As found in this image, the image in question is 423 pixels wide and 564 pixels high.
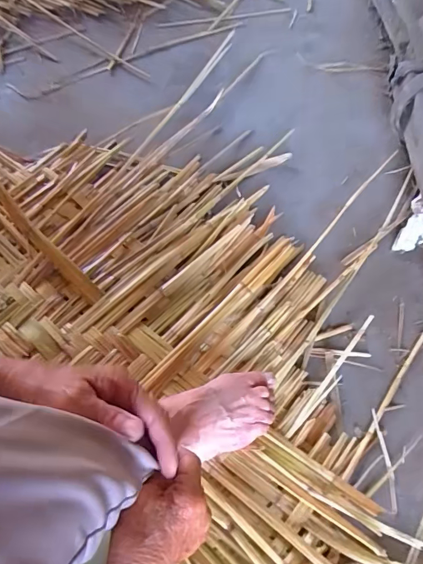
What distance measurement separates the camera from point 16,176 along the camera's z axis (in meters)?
0.654

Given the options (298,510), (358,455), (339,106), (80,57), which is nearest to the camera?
(298,510)

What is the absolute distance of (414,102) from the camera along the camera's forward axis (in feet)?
2.182

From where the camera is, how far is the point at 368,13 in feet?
3.011

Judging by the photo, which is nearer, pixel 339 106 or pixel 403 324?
pixel 403 324

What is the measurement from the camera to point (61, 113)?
793 mm

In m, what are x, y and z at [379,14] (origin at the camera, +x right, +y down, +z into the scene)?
(0.340, -0.539, 0.883)

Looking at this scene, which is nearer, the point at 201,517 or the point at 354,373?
the point at 201,517

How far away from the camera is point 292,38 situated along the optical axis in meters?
0.879

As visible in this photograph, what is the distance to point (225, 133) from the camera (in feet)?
2.502

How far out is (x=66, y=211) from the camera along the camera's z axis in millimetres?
635

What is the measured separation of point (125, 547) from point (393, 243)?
546mm

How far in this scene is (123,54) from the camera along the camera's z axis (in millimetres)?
876

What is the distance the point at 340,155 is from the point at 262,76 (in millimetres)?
232

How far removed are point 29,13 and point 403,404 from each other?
40.98 inches

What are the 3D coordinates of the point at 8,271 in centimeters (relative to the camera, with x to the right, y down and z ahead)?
(-27.7, -1.4, 57.2)

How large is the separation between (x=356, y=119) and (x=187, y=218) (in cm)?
38.6

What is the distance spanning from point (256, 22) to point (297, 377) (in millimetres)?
784

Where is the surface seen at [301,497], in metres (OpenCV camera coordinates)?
(0.096, 0.232, 0.452)

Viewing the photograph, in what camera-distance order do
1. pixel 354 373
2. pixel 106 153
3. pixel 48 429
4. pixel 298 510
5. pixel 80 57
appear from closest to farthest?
pixel 48 429
pixel 298 510
pixel 354 373
pixel 106 153
pixel 80 57

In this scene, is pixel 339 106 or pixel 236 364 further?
pixel 339 106

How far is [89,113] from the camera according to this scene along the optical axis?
799 millimetres

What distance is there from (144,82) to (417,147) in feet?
1.691
